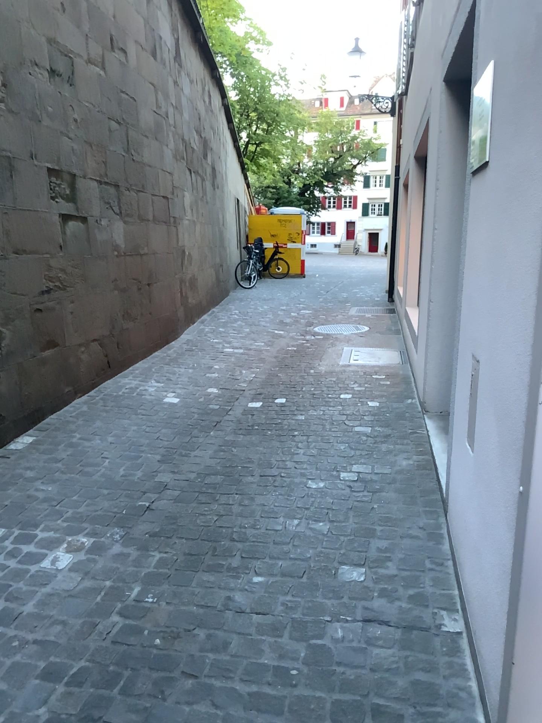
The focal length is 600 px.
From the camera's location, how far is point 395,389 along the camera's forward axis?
4.59m

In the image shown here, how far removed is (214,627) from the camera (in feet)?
6.44

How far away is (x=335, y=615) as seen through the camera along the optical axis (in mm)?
1992

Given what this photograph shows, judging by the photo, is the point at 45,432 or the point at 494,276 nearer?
the point at 494,276

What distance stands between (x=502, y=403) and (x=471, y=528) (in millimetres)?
504

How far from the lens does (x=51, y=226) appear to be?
408 centimetres

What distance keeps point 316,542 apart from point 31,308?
8.04 ft

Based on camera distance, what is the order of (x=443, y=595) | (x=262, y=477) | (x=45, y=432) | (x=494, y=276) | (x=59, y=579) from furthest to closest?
1. (x=45, y=432)
2. (x=262, y=477)
3. (x=59, y=579)
4. (x=443, y=595)
5. (x=494, y=276)

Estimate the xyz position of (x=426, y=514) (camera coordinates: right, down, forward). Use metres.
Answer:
(0.69, 0.71, 2.66)

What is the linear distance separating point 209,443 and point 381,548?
4.87ft

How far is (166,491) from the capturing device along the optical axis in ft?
9.78

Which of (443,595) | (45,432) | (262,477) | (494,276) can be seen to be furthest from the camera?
(45,432)

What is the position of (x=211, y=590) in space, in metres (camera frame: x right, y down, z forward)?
(-0.21, 0.85, 2.17)

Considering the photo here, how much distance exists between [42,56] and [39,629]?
367 cm

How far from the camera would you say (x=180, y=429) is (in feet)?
12.6

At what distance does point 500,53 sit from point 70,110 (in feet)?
12.2

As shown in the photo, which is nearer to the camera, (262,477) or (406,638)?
(406,638)

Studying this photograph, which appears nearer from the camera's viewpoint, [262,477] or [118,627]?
[118,627]

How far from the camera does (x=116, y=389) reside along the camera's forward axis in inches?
183

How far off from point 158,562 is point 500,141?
1895mm

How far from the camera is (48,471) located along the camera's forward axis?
3.20 metres

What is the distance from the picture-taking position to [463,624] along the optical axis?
192 cm

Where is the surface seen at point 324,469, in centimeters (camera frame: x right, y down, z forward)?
(29, 61, 319)
